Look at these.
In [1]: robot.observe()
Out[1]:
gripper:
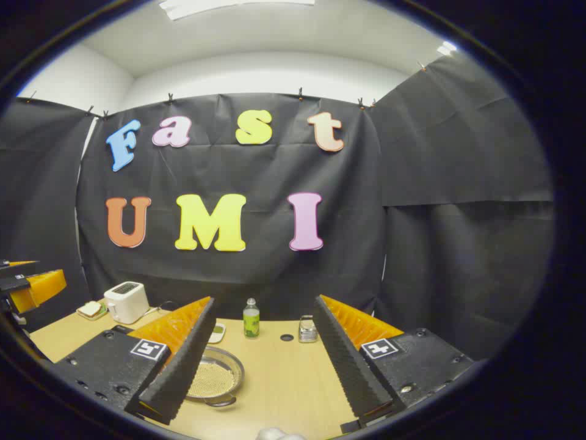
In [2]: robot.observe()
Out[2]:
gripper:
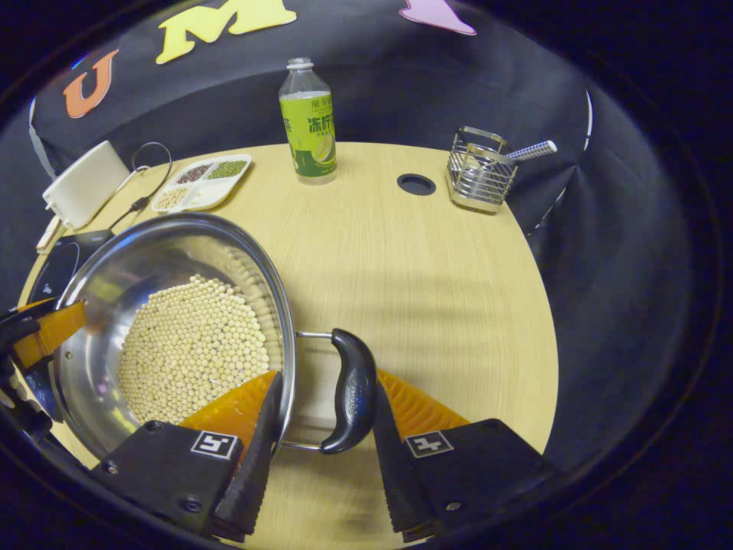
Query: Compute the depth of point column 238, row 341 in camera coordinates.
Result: About 6.9 inches.
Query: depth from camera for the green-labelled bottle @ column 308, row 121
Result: About 9.3 inches.
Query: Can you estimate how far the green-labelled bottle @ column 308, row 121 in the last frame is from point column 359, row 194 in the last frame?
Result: About 5.1 inches.
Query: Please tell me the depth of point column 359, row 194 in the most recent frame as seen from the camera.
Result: About 12.5 inches.
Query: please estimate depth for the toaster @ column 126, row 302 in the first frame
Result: About 20.4 inches.
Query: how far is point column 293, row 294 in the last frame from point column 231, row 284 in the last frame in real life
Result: About 2.4 inches.
